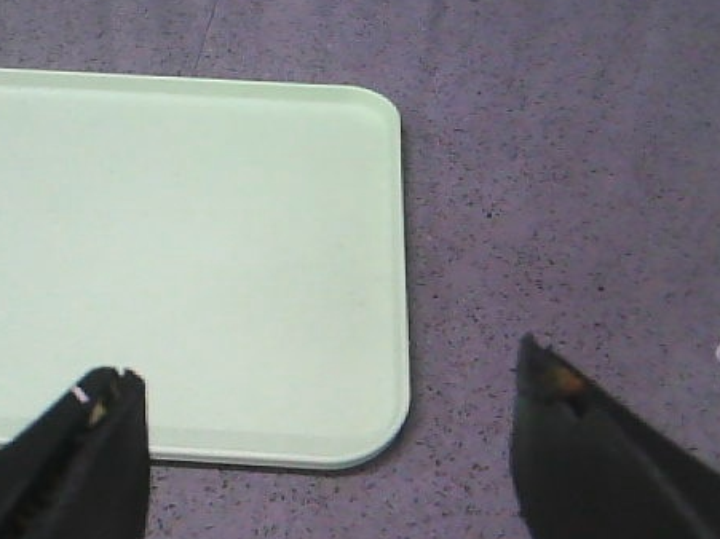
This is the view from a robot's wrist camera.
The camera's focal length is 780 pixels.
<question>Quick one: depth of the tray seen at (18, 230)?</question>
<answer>16.3 inches.</answer>
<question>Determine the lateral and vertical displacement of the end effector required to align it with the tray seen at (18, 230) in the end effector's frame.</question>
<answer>Left: 6.2 inches, then down: 3.5 inches.</answer>
